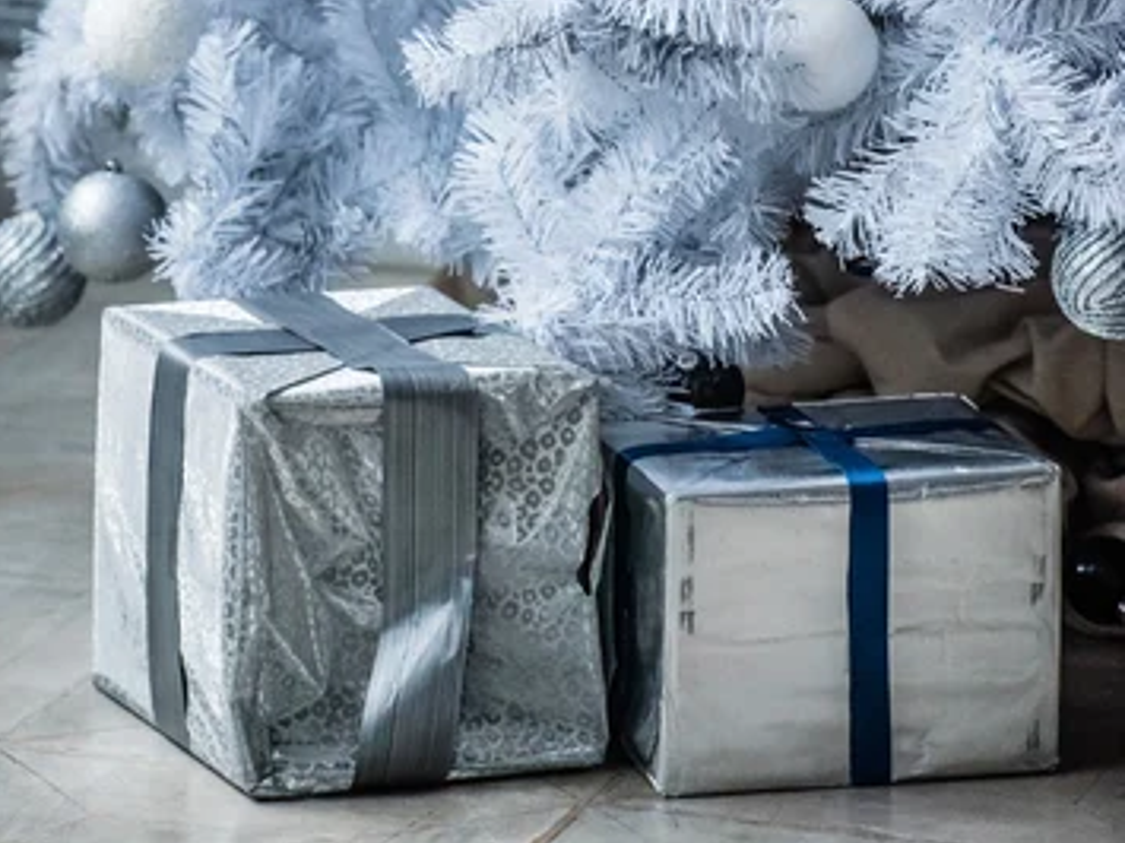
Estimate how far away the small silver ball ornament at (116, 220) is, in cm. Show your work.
Endpoints: (109, 169), (109, 283)
Real span ≈ 6.7 cm
Span in the image = 283 − 169 = 114 px
Focal length ≈ 5090 px
Depth = focal length × real span ÷ span in the image = 5090 × 6.7 ÷ 114 = 299.1 cm
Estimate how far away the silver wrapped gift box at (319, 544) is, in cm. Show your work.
Endpoints: (91, 538), (607, 538)
Real span ≈ 26.6 cm
Span in the image = 607 − 91 = 516 px
Depth = focal length × real span ÷ span in the image = 5090 × 26.6 ÷ 516 = 262.4 cm
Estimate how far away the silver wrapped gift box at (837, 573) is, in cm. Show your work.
Endpoints: (607, 596), (1060, 596)
Real span ≈ 23.5 cm
Span in the image = 1060 − 607 = 453 px
Depth = focal length × real span ÷ span in the image = 5090 × 23.5 ÷ 453 = 264.1 cm
